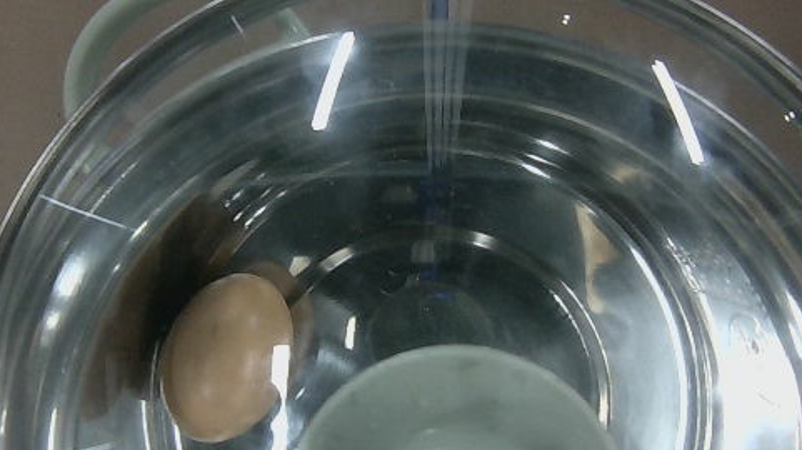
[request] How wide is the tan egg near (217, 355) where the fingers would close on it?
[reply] ~4.1 cm
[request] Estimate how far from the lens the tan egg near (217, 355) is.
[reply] ~24.8 cm
